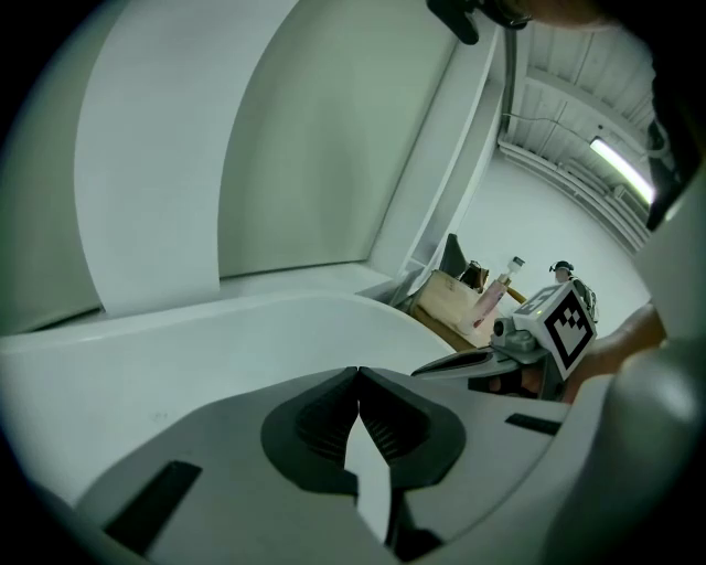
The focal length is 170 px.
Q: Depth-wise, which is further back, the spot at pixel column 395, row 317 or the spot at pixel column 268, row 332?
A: The spot at pixel column 395, row 317
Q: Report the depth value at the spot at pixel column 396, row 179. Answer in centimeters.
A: 76.3 cm
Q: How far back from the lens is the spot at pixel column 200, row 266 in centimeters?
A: 21.6 cm
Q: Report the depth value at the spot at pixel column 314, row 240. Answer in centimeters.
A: 61.0 cm
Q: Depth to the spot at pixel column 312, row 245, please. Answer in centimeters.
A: 61.8 cm
